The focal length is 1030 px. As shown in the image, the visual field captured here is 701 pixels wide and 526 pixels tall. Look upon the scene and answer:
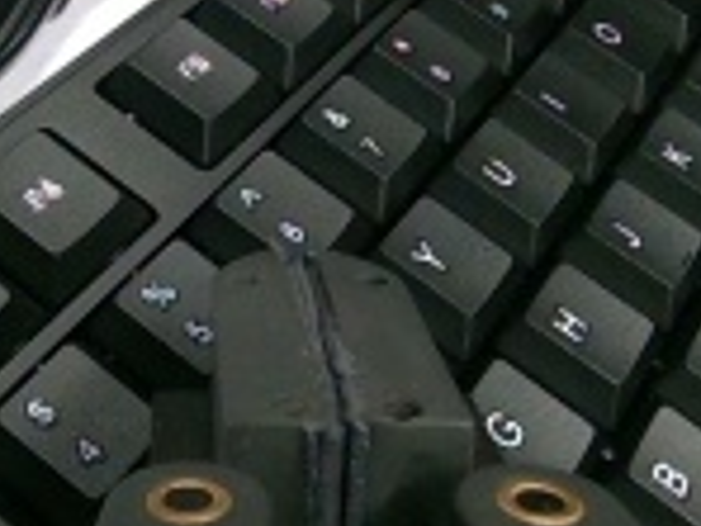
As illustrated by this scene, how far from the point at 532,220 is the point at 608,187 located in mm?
18

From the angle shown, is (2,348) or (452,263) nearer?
(2,348)

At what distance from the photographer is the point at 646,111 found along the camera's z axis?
0.541ft

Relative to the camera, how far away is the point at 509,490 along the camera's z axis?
7.1cm

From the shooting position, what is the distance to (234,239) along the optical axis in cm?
12.6

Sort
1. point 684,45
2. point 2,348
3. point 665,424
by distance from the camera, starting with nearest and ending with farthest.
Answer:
point 2,348 < point 665,424 < point 684,45

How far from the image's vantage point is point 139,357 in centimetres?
11.4

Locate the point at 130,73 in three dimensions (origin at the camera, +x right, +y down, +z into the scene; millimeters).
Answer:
(-29, -25, 134)

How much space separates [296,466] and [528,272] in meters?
0.073

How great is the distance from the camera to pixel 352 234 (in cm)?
13.2

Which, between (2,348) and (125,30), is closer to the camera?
(2,348)

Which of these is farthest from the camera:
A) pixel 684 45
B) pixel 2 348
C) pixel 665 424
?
pixel 684 45

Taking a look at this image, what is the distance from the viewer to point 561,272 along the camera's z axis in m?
0.137

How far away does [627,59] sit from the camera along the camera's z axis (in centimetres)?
16.5

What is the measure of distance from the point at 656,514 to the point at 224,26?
85 millimetres

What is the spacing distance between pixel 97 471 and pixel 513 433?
4.8 centimetres

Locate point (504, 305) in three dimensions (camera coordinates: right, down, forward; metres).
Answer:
(0.019, 0.005, 0.136)

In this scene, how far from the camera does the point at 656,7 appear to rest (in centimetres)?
17.4

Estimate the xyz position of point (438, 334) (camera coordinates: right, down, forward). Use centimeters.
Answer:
(1.0, 0.9, 13.0)

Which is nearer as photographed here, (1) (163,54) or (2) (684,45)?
(1) (163,54)

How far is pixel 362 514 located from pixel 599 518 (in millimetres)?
17

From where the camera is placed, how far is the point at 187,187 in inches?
5.10
